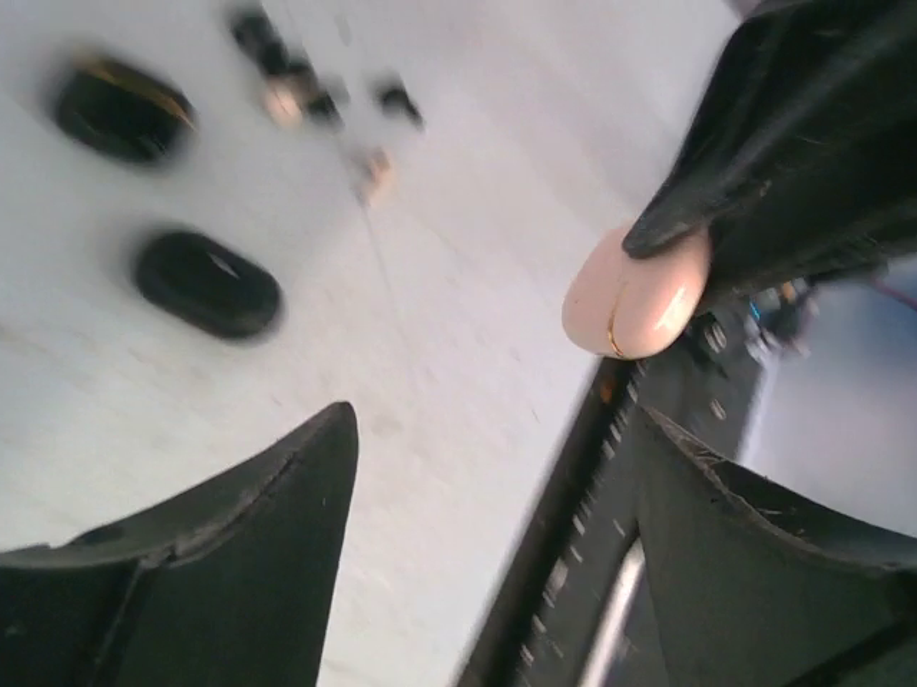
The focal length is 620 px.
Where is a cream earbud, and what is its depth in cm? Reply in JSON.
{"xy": [634, 296], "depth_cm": 19.4}
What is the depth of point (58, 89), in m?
0.276
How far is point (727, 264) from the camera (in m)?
0.198
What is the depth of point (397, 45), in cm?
38.2
